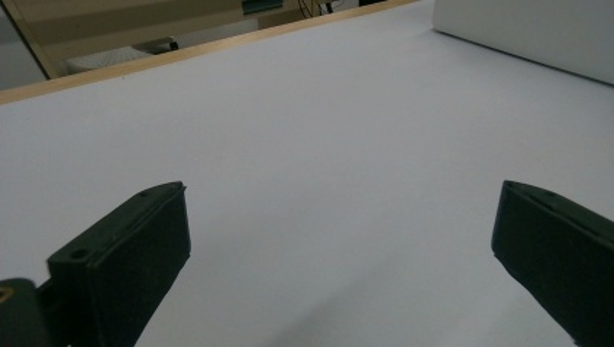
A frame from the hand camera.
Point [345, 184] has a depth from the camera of 21.1 centimetres.
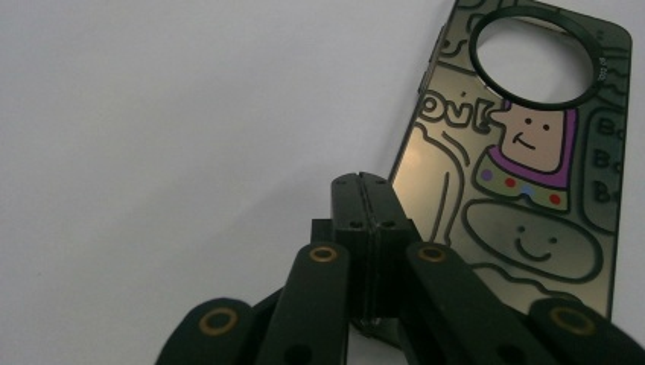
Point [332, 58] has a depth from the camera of 15.1 centimetres.
